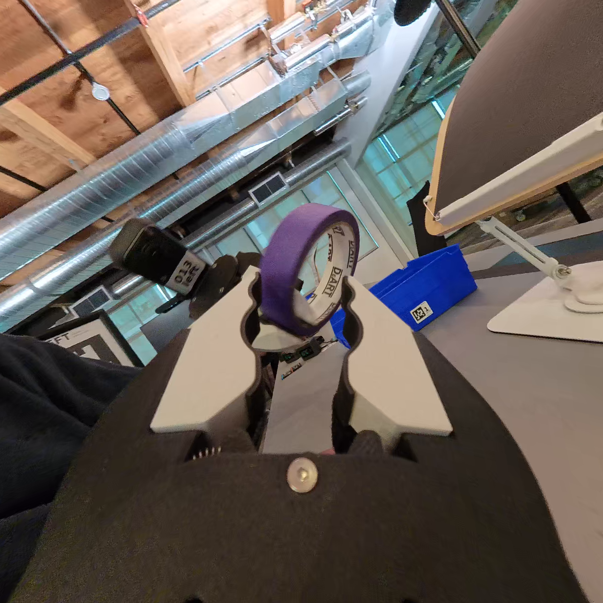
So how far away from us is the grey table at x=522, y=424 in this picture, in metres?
0.214m.
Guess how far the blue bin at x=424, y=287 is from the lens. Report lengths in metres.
0.506m.
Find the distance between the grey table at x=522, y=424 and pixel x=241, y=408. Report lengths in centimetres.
26.0cm.
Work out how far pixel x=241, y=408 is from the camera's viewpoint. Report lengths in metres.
0.068m.
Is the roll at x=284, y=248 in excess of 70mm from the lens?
Yes.
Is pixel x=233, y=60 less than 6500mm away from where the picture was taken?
Yes.
